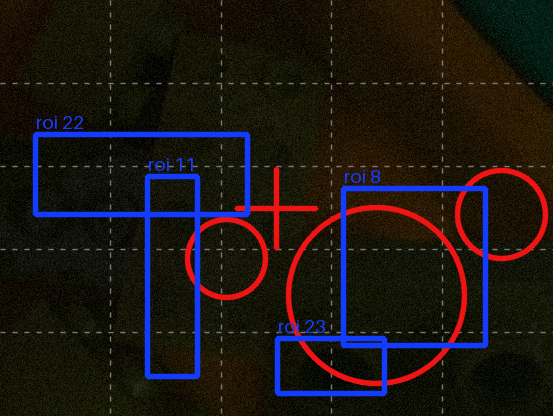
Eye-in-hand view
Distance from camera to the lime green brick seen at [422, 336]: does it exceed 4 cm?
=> Yes.
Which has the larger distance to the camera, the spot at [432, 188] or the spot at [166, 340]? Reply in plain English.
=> In this photo, of the spot at [432, 188] and the spot at [166, 340], the more distant one is the spot at [432, 188].
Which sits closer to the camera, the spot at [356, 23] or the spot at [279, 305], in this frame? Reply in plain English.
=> Between the spot at [356, 23] and the spot at [279, 305], the lens is nearest to the spot at [279, 305].
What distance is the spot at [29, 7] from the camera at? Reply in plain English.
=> The distance from the camera to the spot at [29, 7] is 16.9 cm.
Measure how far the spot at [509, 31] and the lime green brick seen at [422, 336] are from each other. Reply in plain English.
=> The 3D distance between the spot at [509, 31] and the lime green brick seen at [422, 336] comes to 5.9 cm.
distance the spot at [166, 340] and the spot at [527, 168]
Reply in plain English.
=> As the crow flies, the spot at [166, 340] to the spot at [527, 168] is 7.6 cm.
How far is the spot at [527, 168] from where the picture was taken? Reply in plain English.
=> From the lens, the spot at [527, 168] is about 11.9 cm away.
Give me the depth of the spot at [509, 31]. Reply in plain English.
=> From the lens, the spot at [509, 31] is about 11.6 cm away.
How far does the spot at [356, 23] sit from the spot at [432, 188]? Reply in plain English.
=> Taking depth into account, the spot at [432, 188] and the spot at [356, 23] are 6.1 cm apart.
